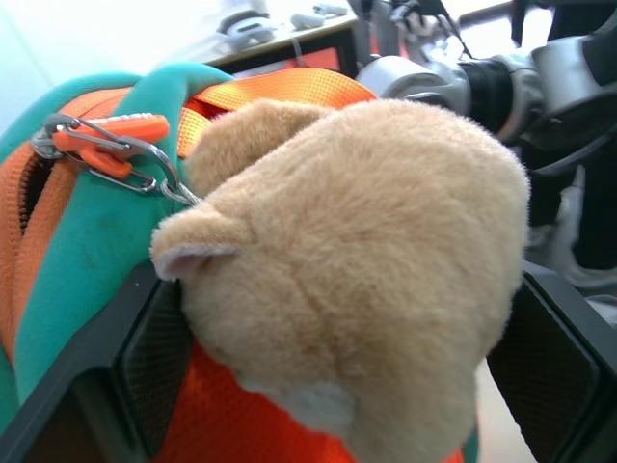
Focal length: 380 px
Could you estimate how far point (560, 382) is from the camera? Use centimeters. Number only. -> 6.6
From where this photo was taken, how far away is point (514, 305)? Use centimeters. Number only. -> 7.8
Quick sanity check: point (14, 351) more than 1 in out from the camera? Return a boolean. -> True
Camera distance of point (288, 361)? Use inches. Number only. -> 2.5
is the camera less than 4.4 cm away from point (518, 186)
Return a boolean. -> False
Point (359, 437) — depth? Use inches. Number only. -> 2.6
